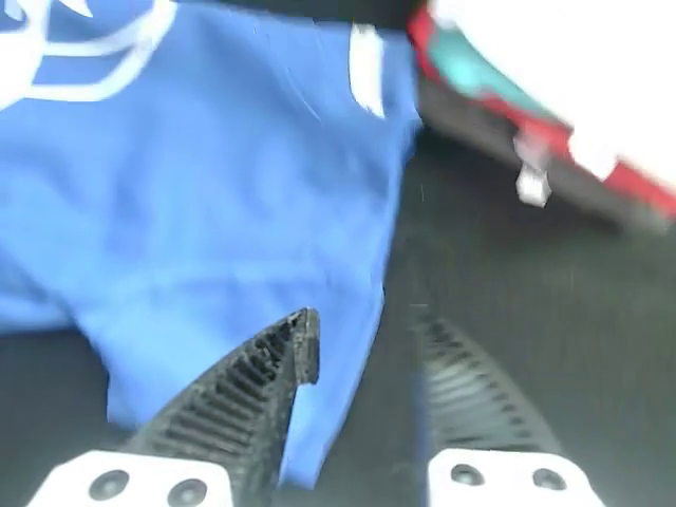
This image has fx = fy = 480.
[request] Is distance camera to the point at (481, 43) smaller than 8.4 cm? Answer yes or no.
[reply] No.
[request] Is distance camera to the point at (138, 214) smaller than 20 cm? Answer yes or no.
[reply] No.
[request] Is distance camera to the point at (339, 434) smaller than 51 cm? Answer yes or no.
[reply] Yes.
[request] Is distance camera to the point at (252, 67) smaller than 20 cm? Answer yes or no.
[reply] No.
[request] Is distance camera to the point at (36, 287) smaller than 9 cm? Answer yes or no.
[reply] No.
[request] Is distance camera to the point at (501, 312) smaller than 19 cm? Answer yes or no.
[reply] No.
